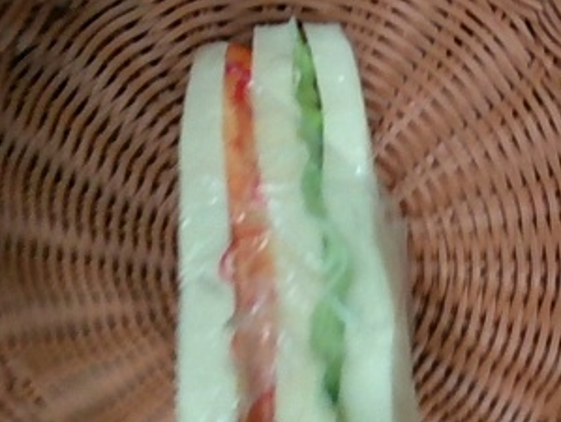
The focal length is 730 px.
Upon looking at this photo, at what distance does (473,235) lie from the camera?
0.234 meters

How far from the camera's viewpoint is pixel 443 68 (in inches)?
9.04

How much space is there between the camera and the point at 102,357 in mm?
256

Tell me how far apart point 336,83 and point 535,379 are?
0.119 meters

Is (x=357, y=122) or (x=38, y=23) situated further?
(x=38, y=23)

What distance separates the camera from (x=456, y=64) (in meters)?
0.229

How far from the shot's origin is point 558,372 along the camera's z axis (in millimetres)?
230

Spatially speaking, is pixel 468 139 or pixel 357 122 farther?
pixel 468 139

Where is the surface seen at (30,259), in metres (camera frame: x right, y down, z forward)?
(-0.079, 0.016, 0.253)

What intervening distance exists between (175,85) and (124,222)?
0.048 metres

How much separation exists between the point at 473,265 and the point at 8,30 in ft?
0.523

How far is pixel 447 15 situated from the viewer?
226mm

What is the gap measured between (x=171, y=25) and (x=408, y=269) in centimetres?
10.7

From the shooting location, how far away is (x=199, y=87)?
206 mm

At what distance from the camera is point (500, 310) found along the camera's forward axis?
0.236 m

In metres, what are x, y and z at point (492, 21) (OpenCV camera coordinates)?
(0.066, -0.059, 0.222)

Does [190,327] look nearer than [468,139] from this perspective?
Yes

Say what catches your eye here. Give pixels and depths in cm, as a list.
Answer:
- sandwich (289,327): 18.2 cm
